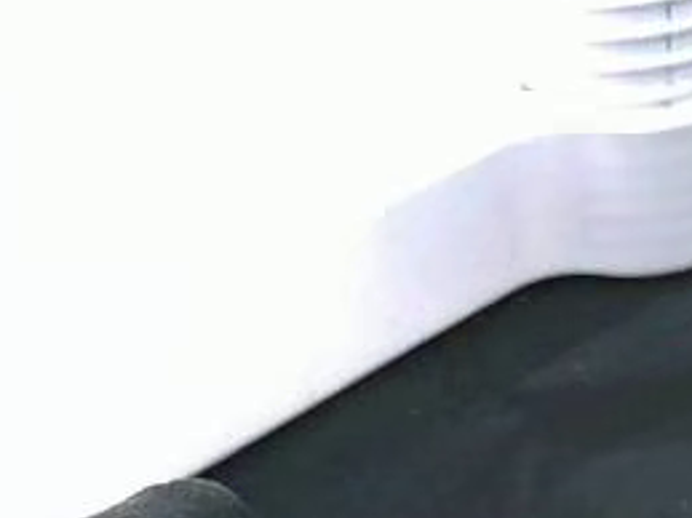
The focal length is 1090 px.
Q: Estimate the distance that separates point (687, 463) and point (516, 308).
1: 2.1 inches
2: 1.0 inches
3: 9.2 inches
4: 4.4 inches
A: 1
Q: Point (687, 463) or point (516, 308): which one is nearer the camera?
1: point (516, 308)
2: point (687, 463)
A: 2
Q: Distance of point (356, 308) from the lens?
1: 8.8 inches
2: 3.0 inches
3: 5.1 inches
A: 1
Q: Depth of point (551, 129) from the viewer?
1: 16.6 inches
2: 8.6 inches
A: 2
Q: What is the distance between the camera and point (458, 214)?
1: 8.8 inches
2: 28.7 inches
3: 51.8 inches
4: 15.9 inches
A: 1
Q: I want to know how far point (610, 513) is from the camera.
1: 5.3 inches
2: 7.6 inches
3: 10.7 inches
A: 2
Q: How far is point (458, 214) away from point (551, 129)?
A: 1.0 inches.
